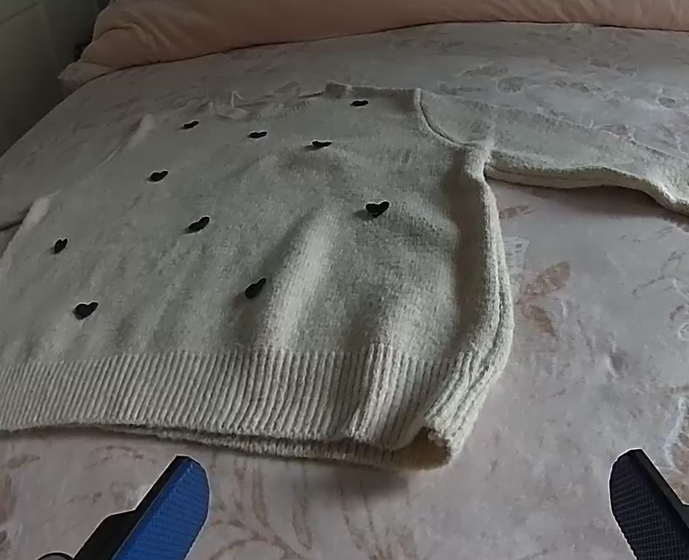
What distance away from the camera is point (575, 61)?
0.748 metres

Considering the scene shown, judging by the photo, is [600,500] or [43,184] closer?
[600,500]

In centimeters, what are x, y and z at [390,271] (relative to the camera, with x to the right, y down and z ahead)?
(3.3, -0.6, 35.5)

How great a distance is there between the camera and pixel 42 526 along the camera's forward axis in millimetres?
237

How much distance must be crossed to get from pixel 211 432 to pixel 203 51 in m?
0.892

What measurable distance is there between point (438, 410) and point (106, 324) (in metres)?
0.257

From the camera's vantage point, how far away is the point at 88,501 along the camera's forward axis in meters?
0.248

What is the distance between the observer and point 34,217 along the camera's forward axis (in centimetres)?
50.3

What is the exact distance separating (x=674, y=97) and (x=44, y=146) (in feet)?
3.334

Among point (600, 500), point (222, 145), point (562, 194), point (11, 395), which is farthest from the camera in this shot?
point (222, 145)

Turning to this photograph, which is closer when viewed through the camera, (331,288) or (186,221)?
(331,288)

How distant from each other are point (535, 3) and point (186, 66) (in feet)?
2.444

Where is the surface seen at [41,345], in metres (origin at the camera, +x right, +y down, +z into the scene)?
(-0.243, 0.045, 0.342)

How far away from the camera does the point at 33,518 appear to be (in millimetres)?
241

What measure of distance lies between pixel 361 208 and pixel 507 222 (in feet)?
0.404

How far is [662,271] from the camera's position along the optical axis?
336 mm

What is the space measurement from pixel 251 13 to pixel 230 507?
93.5cm

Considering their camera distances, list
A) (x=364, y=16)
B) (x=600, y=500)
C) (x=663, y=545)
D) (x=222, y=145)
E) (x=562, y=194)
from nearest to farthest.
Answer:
(x=663, y=545) → (x=600, y=500) → (x=562, y=194) → (x=222, y=145) → (x=364, y=16)

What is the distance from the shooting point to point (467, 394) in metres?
0.261

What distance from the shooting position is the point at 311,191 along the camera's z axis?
45.9 cm

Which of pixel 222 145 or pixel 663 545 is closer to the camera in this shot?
pixel 663 545

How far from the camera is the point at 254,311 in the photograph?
336 mm

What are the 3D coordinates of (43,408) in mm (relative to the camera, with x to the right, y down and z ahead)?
(-215, 83, 297)
